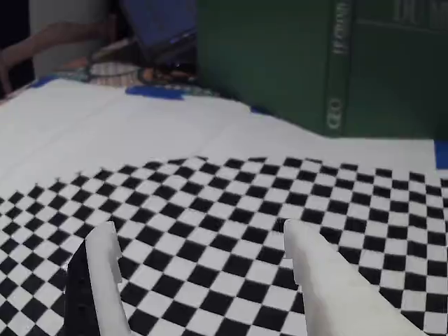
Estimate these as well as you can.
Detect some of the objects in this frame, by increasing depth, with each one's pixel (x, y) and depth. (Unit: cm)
- checkered paper sheet: [201, 239]; 31.0 cm
- green book: [330, 68]; 42.8 cm
- wooden chair: [61, 33]; 83.1 cm

